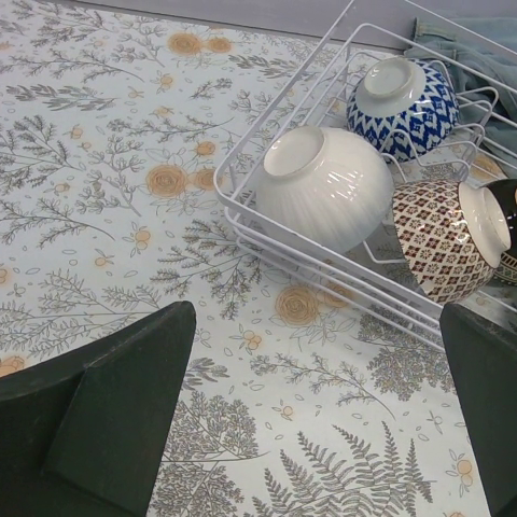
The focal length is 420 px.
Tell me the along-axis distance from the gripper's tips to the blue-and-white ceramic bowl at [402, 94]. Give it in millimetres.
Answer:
283 millimetres
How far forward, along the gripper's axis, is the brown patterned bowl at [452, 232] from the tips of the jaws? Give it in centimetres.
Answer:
13.5 centimetres
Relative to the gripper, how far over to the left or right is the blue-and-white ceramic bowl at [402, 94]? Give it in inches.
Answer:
2.9 inches to the right
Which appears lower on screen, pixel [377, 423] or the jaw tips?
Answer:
pixel [377, 423]
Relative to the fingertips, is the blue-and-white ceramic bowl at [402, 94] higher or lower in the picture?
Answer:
higher
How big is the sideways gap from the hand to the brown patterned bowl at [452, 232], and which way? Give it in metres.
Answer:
0.098 metres to the right
